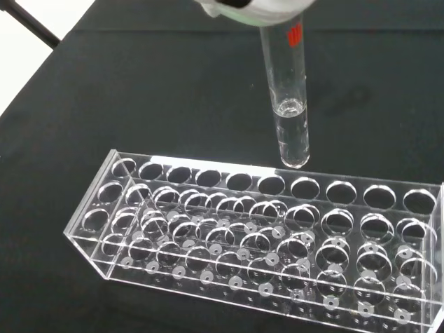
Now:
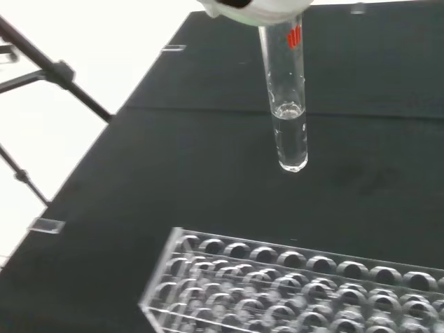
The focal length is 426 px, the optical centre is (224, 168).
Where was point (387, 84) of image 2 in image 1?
out of view
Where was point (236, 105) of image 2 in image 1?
[199, 25]
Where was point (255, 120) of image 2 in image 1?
[220, 40]
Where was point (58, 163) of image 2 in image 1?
hidden
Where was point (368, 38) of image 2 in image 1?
out of view
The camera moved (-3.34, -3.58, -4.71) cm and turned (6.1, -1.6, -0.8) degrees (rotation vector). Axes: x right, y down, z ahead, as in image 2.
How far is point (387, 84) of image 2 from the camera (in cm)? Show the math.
Match in image 1: out of view, so can't triangulate
Depth ≈ 62.5 cm
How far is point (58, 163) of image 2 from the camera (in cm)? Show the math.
Match in image 1: hidden, so can't triangulate
Depth ≈ 112.2 cm
